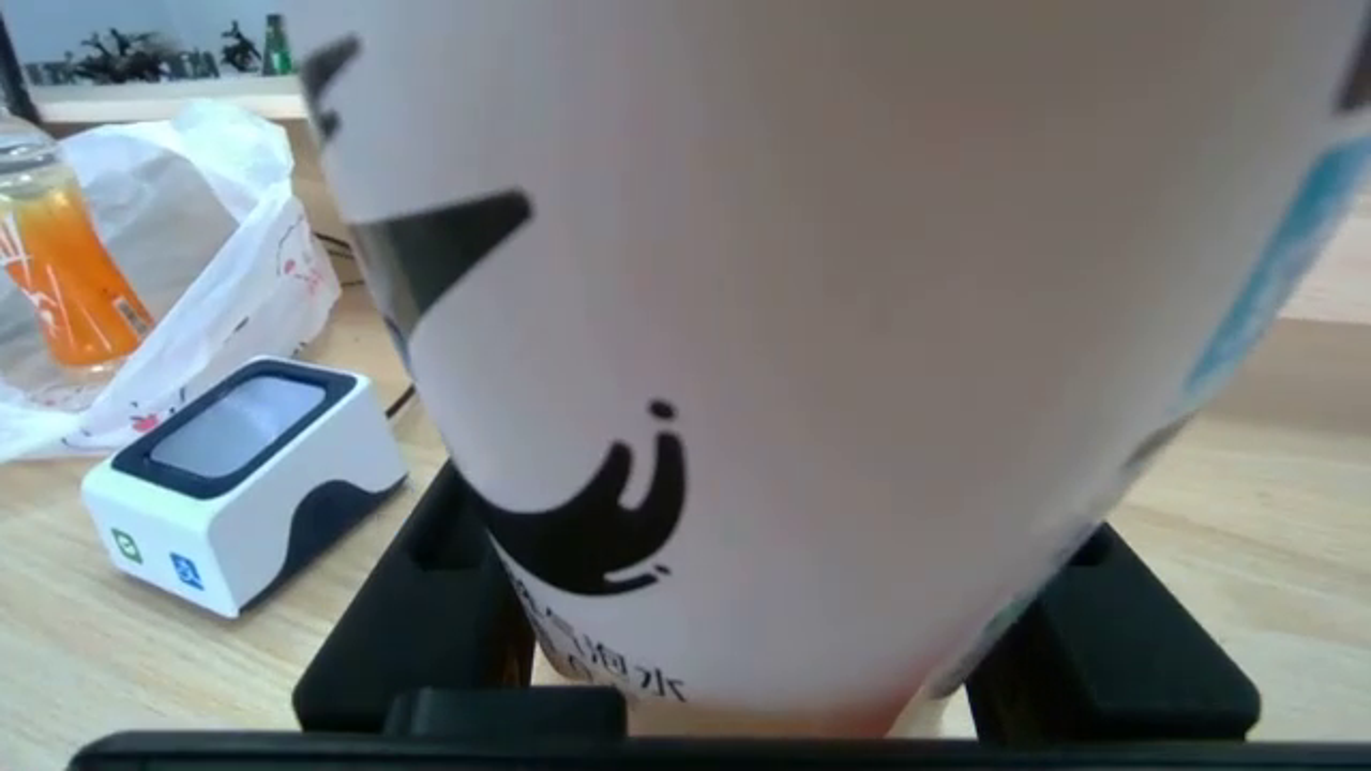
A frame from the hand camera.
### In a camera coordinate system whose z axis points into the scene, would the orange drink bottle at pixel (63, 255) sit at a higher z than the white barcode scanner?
Yes.

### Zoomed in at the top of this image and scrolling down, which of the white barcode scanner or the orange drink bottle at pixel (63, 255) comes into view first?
The orange drink bottle.

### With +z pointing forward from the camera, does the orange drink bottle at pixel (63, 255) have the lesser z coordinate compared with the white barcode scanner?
No.

